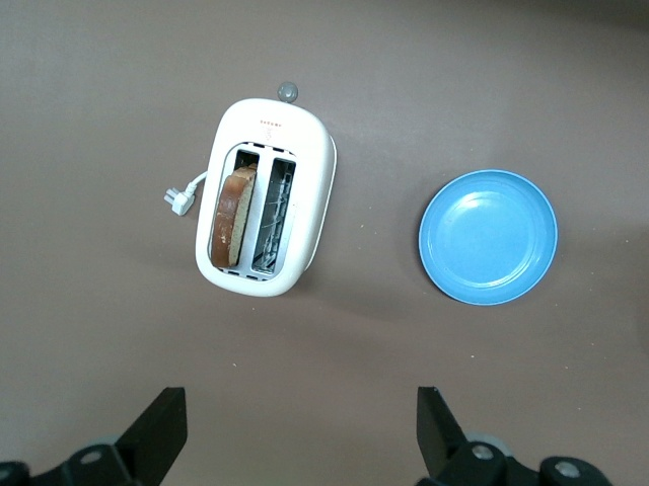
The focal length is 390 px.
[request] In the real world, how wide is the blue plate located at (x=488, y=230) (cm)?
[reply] about 19.7 centimeters
